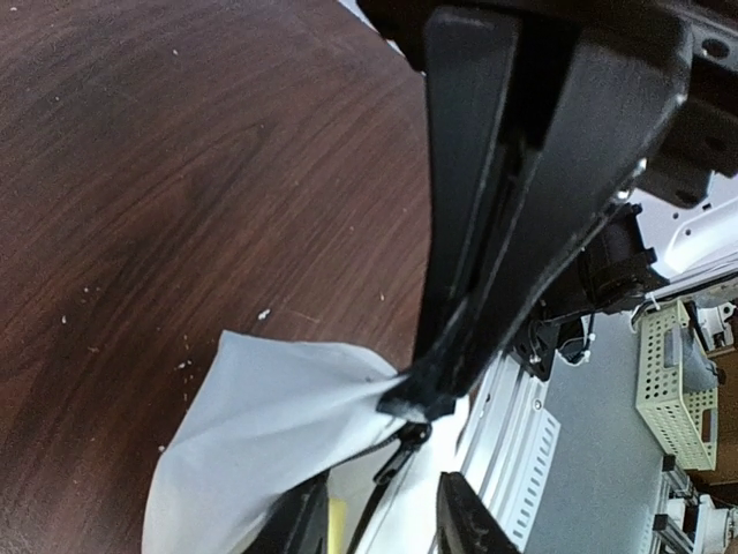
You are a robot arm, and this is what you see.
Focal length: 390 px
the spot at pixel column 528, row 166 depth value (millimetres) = 61
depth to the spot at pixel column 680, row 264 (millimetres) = 256
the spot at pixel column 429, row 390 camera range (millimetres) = 80
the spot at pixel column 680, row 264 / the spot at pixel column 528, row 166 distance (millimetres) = 298
